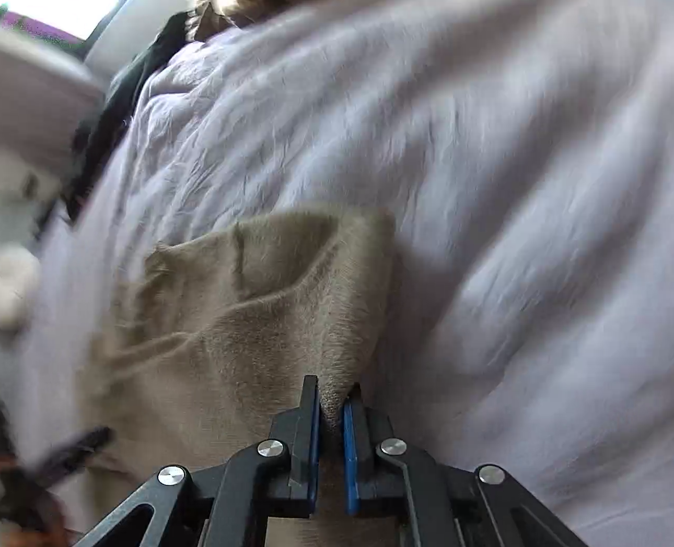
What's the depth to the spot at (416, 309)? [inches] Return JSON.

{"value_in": 5.3}

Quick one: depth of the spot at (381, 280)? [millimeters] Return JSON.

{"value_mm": 132}

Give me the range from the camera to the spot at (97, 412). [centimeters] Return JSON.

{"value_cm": 26.7}

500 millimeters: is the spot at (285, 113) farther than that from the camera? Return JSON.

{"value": false}

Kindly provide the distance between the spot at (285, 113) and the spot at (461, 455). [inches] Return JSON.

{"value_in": 9.0}

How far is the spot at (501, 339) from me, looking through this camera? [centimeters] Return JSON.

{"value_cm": 10.8}

